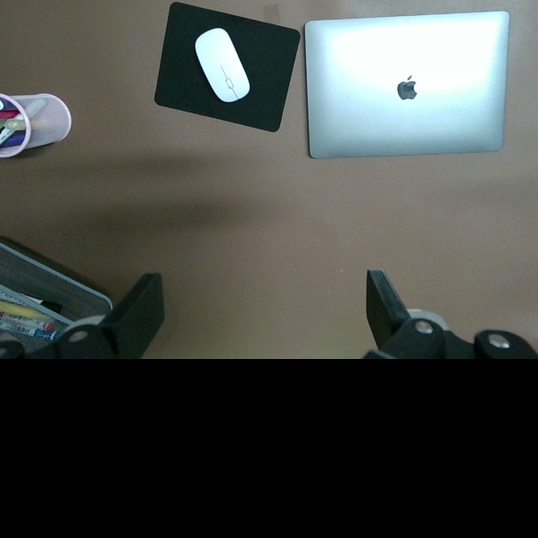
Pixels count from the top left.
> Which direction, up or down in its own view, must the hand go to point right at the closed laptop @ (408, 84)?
up
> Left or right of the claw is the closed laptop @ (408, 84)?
right
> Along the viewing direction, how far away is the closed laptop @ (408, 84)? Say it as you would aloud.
fifty-two centimetres
